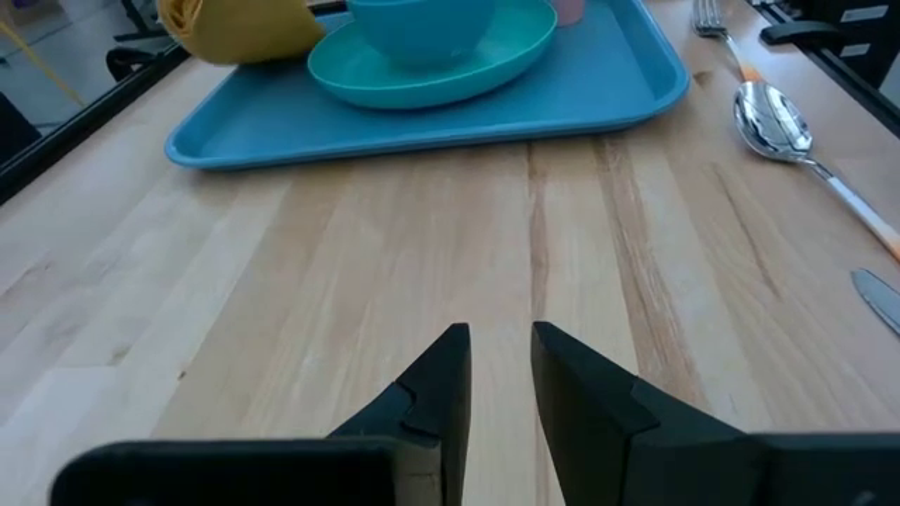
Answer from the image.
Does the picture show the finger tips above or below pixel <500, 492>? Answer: Above
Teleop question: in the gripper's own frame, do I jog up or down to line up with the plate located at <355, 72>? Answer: Up
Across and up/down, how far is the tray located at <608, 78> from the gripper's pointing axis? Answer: 12.6 cm to the right and 6.9 cm up
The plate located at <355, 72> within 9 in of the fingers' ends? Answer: No
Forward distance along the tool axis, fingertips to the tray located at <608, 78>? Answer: 33.7 cm
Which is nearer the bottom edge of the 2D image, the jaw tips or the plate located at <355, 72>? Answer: The jaw tips
